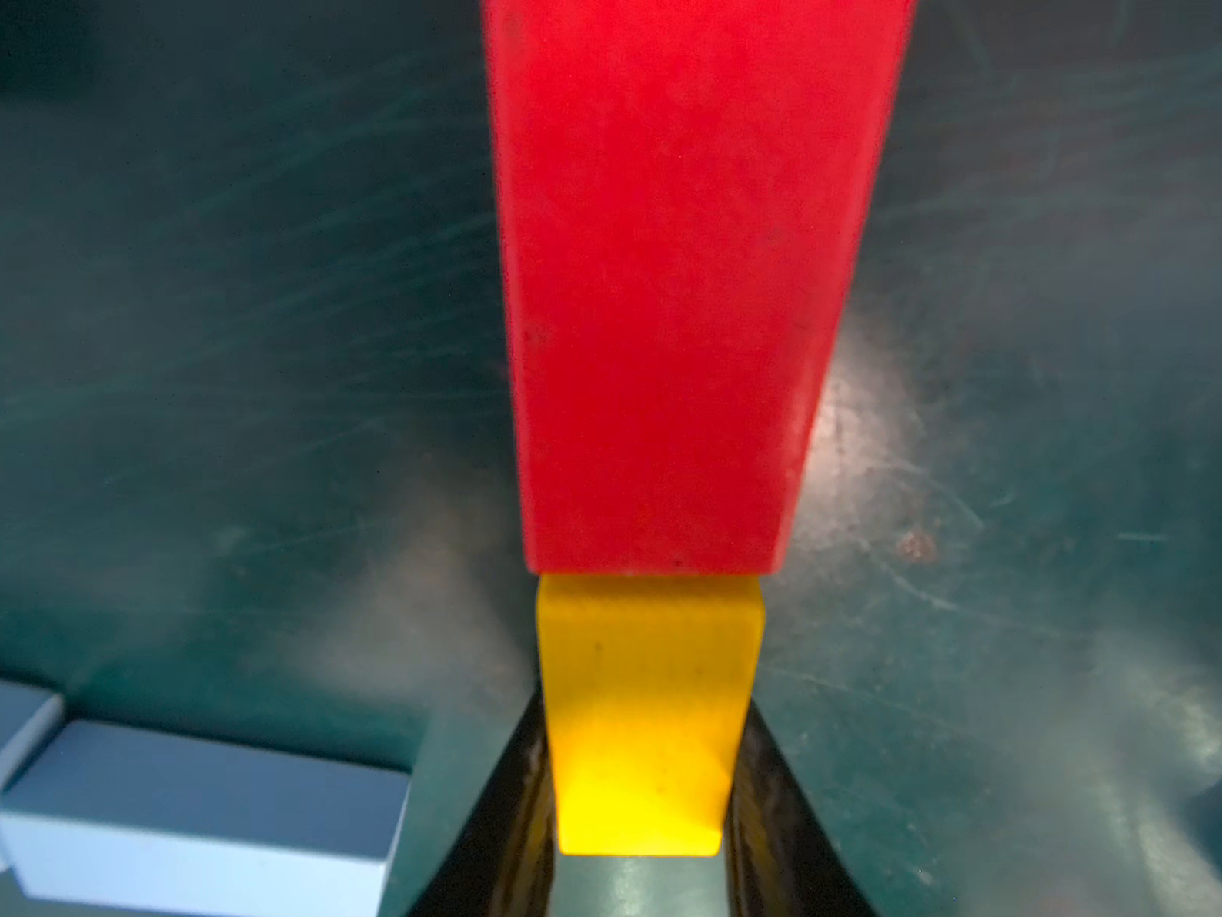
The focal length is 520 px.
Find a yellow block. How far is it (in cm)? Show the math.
Location: (642, 703)
Opposite edges: (546, 715), (746, 717)
Span in pixels = √((746 - 546)² + (717 - 715)²) = 200 px
Actual span ≈ 2.7 cm
Distance = focal length · actual span / span in pixels = 520 · 2.7 / 200 = 7.0 cm
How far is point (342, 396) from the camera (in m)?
0.064
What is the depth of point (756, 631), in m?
0.064
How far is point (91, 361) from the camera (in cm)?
6.1
